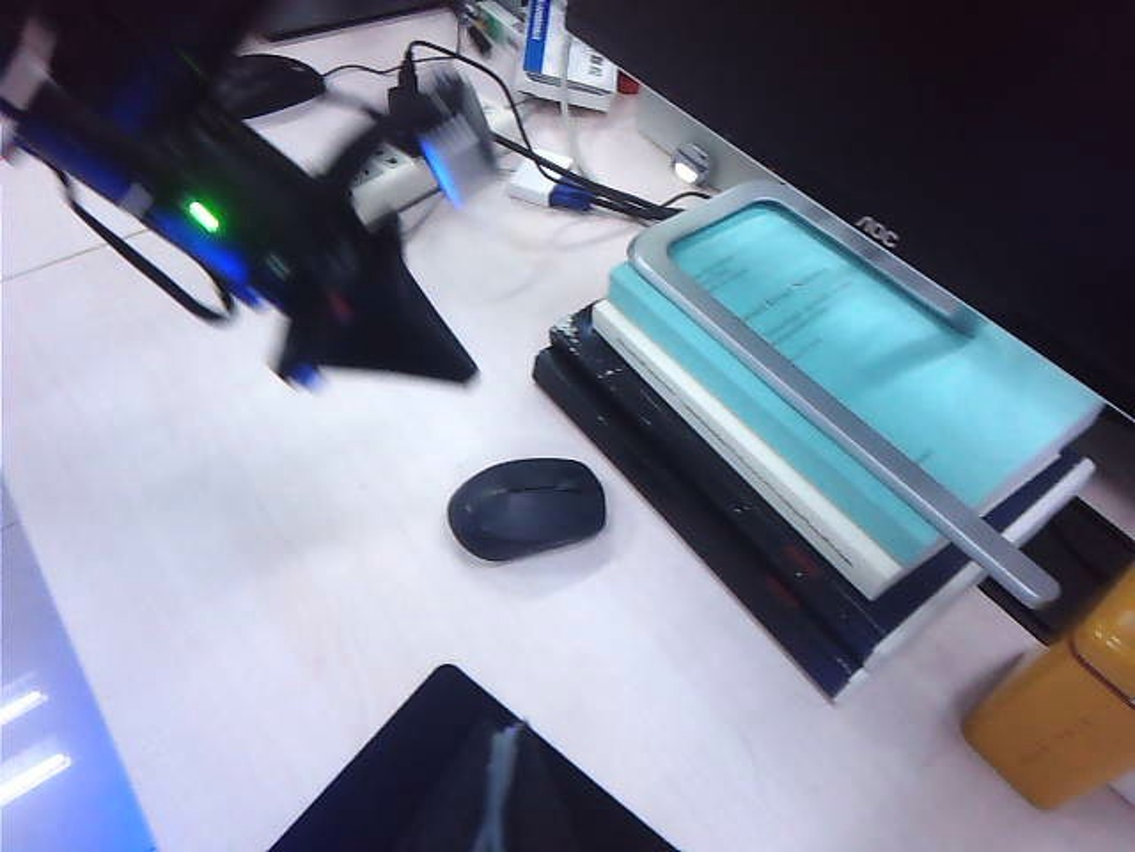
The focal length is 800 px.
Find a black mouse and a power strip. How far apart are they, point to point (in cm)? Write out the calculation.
Black mouse: pixel (522, 506), depth: about 48.5 cm
Power strip: pixel (396, 178), depth: about 66.8 cm
Gap in the image plane: about 27.8 cm
Depth gap = 66.8 - 48.5 = 18.3 cm
Distance = sqrt(gap in the image plane^2 + depth gap^2) = sqrt(27.8^2 + 18.3^2) = 33.3 cm
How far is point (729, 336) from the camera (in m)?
0.478
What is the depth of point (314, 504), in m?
0.513
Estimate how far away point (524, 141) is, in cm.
76.9
